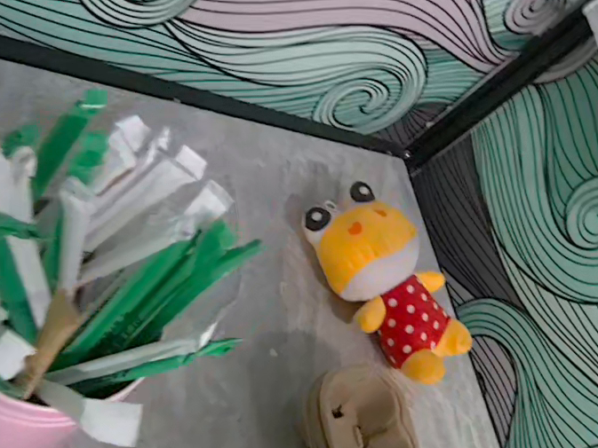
Measured from the camera, the farther of the spot at pixel (81, 205) and the spot at pixel (423, 387) is the spot at pixel (423, 387).
The distance of the spot at pixel (423, 387) from the spot at pixel (81, 205) is about 49.8cm.
The spot at pixel (441, 19) lies at a distance from the spot at pixel (80, 238) of about 54.7cm.
From where the picture was taken, the spot at pixel (43, 338) is about 21.2cm away.
A string stretched from the spot at pixel (494, 283) to the spot at pixel (43, 338) would measure 70.4cm.
For the spot at pixel (588, 154) versus the spot at pixel (80, 238), the deeper object is the spot at pixel (588, 154).
Out of the spot at pixel (441, 19) and the spot at pixel (494, 283), the one further from the camera is the spot at pixel (494, 283).
